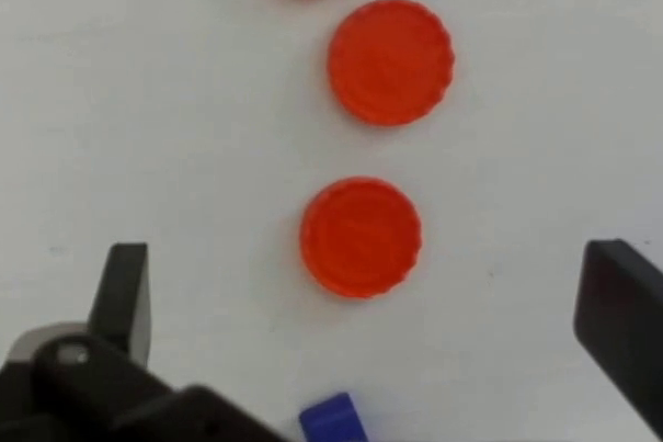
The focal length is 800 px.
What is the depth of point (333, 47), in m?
0.20
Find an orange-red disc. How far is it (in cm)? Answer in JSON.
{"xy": [391, 59], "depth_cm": 20.4}
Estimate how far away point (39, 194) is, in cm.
20.3
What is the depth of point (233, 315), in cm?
21.3
